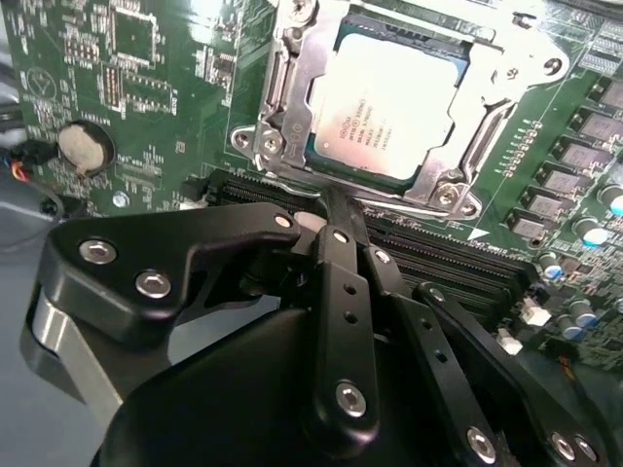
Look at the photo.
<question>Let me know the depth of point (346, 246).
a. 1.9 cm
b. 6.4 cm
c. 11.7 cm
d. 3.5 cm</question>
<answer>c</answer>
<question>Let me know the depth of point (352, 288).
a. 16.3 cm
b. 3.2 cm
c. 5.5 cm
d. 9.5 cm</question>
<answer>d</answer>
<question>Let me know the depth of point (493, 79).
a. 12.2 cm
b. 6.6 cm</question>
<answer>a</answer>
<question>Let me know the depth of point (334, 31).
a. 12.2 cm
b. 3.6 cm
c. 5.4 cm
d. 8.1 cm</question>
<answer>a</answer>
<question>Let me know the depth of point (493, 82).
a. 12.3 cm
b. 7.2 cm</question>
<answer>a</answer>
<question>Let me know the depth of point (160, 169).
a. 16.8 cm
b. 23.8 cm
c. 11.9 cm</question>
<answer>a</answer>
